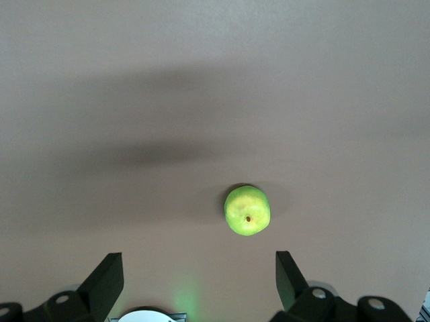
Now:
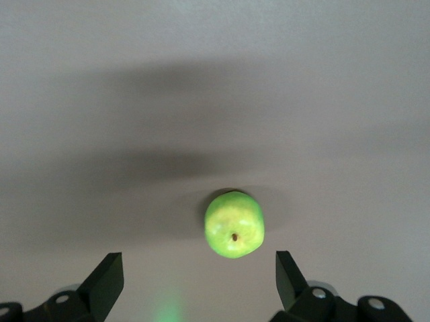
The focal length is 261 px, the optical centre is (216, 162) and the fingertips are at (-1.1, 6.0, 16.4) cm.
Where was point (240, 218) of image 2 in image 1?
[253, 204]
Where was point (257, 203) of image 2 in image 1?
[264, 194]
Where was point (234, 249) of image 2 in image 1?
[247, 228]
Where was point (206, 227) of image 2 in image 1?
[227, 211]
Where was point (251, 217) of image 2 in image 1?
[261, 203]
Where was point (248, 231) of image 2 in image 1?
[259, 213]
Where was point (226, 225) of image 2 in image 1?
[242, 209]
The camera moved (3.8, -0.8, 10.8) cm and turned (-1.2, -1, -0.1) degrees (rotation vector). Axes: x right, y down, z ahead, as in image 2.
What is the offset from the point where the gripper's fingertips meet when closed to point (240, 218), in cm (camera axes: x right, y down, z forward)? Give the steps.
Match in image 1: (253, 204)
Lens distortion: small
Without the rotation = (253, 204) rotated by (1.2, 1, 0.1) degrees = (257, 199)
Disparity in y = 199 - 218 = -19 px
Pixels from centre = 199 - 162 = 37 px
Depth = (focal length * move down - pixels from centre * move ahead) / disparity = (261 * (-0.8) - 37 * 10.8) / (-19) = (-208.8 - 399.6) / (-19) = -608.4 / (-19) = 32.0 cm
Right of the camera = (x - centre x) * depth / focal length = (240 - 216) * 32.0 / 261 = 2.9 cm
Down from the camera = (y - centre y) * depth / focal length = (218 - 162) * 32.0 / 261 = 6.9 cm
From the fingertips = (right, down, depth) - fingertips = (2.9, 6.9, 32.0) - (-1.1, 6.0, 16.4) = (4.0, 0.9, 15.6) cm
Is that point where the fingertips would close? no
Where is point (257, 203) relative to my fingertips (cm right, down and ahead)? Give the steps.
Match in image 1: (264, 194)
Lens distortion: small
Without the rotation = (264, 194) rotated by (1.2, 1, 0.1) degrees = (269, 189)
Disparity in y = 189 - 203 = -14 px
Pixels from centre = 189 - 162 = 27 px
Depth = (focal length * move down - pixels from centre * move ahead) / disparity = (261 * (-0.8) - 27 * 10.8) / (-14) = (-208.8 - 291.6) / (-14) = -500.4 / (-14) = 35.7 cm
Right of the camera = (x - centre x) * depth / focal length = (257 - 216) * 35.7 / 261 = 5.6 cm
Down from the camera = (y - centre y) * depth / focal length = (203 - 162) * 35.7 / 261 = 5.6 cm
From the fingertips = (right, down, depth) - fingertips = (5.6, 5.6, 35.7) - (-1.1, 6.0, 16.4) = (6.7, -0.4, 19.3) cm
Is that point where the fingertips would close? no
